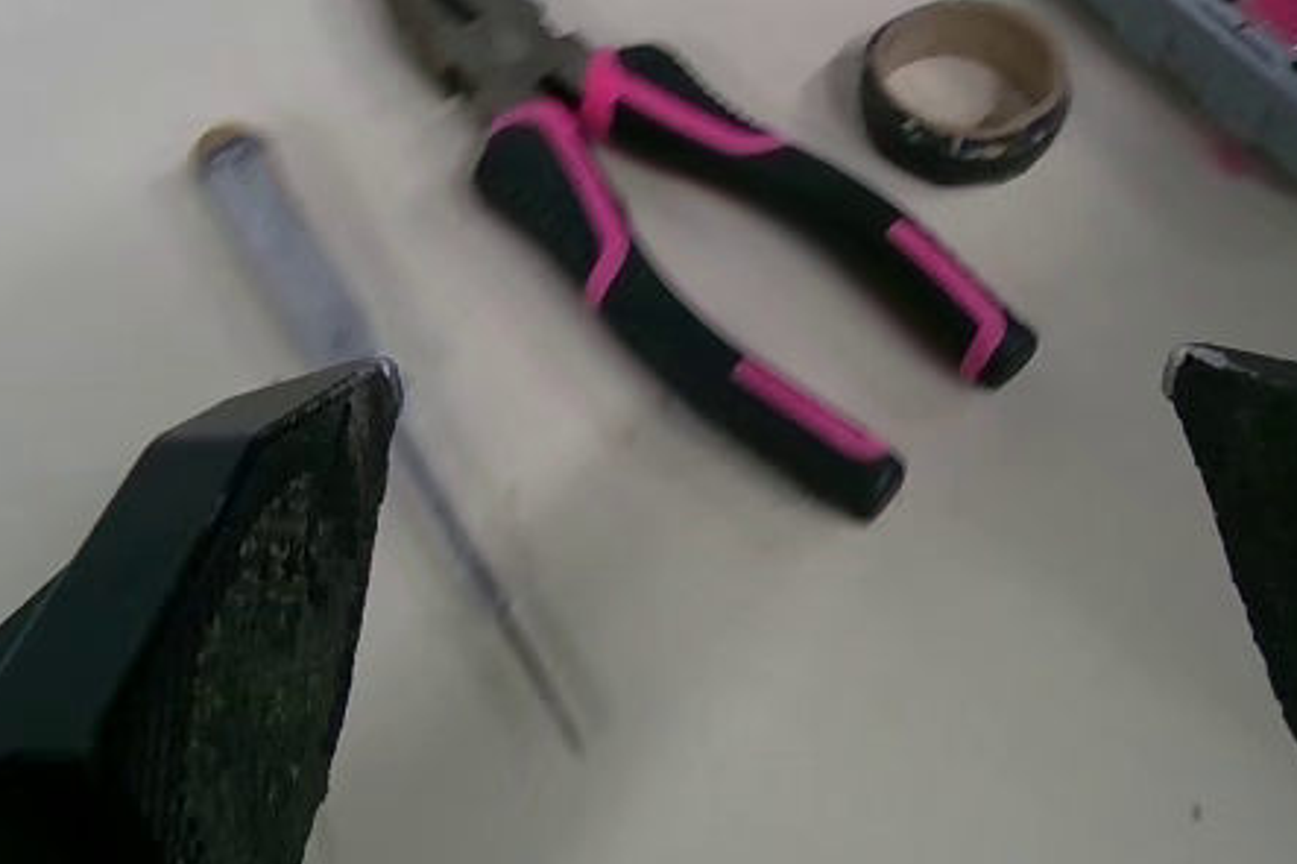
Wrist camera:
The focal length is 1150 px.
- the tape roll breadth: 39 millimetres
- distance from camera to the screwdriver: 211 millimetres
